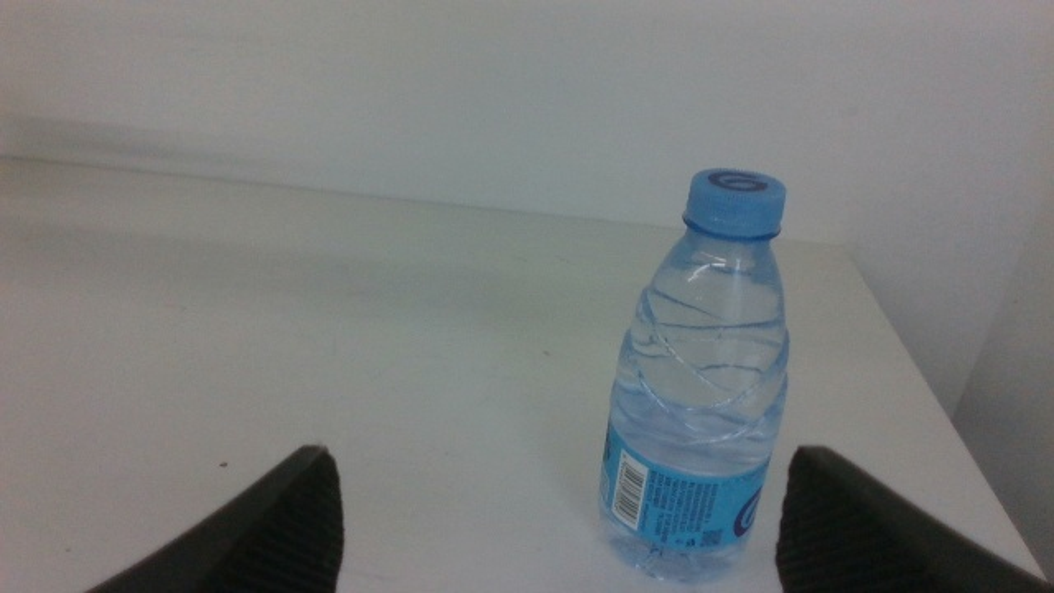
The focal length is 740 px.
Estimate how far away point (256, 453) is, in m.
0.35
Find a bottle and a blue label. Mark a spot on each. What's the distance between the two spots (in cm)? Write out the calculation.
Bottle: at (700, 378), depth ≈ 25.7 cm
Blue label: at (685, 511), depth ≈ 27.5 cm
Difference across the image ≈ 5.1 cm
Depth difference = 27.5 − 25.7 = 1.8 cm
Distance = √(difference across the image² + depth difference²) = √(5.1² + 1.8²) = 5.4 cm
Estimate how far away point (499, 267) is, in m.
0.56
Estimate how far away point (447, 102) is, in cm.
61.1
